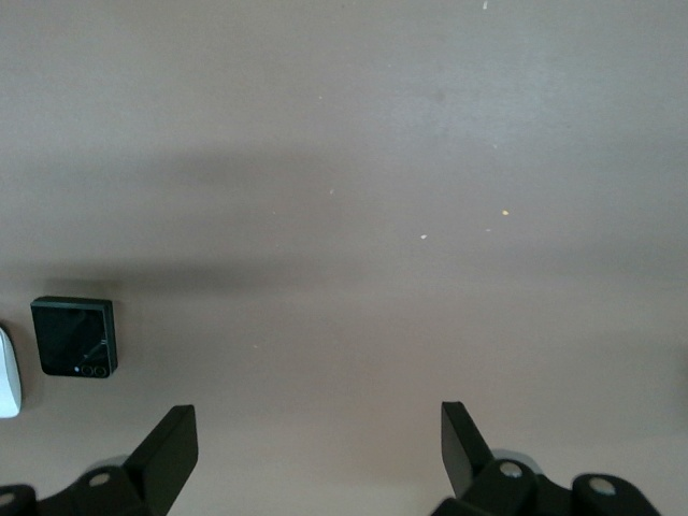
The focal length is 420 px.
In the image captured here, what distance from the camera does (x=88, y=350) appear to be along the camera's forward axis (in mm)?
421

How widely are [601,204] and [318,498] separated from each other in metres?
0.450

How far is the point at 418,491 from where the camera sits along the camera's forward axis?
0.494m

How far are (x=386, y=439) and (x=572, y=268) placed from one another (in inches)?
10.74

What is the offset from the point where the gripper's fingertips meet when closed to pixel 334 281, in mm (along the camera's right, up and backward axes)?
(-1, 38, -253)

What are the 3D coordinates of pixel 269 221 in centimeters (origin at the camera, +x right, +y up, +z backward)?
(-7.4, 3.6, -39.9)

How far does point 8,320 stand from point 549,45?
587mm

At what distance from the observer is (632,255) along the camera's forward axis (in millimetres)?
411

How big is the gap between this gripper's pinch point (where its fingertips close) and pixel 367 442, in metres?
0.345

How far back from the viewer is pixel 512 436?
18.62 inches

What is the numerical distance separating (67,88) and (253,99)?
16.4cm

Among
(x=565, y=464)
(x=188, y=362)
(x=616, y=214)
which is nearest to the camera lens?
(x=616, y=214)

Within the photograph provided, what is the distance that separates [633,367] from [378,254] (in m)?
0.308

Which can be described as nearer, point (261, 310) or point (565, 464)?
point (261, 310)

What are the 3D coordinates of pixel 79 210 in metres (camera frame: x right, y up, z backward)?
(-0.256, 0.047, -0.394)

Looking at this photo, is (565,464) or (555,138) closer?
(555,138)

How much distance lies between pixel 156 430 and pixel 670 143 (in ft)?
1.529

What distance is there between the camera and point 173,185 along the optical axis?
38.8 cm

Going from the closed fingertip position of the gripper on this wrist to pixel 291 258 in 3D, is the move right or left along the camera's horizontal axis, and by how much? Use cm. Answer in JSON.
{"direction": "left", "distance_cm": 4.3}

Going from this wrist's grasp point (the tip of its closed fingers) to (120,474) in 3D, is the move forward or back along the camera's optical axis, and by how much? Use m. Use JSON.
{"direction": "back", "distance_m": 0.058}

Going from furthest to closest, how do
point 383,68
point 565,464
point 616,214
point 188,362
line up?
point 565,464, point 188,362, point 616,214, point 383,68

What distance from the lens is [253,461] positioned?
0.480 metres

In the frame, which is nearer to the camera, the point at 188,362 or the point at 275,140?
the point at 275,140

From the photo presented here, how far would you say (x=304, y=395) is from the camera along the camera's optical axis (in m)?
0.455

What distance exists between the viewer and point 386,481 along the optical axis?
48.9cm

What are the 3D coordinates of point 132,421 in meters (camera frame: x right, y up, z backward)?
(-0.240, -0.183, -0.464)

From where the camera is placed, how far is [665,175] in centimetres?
38.9
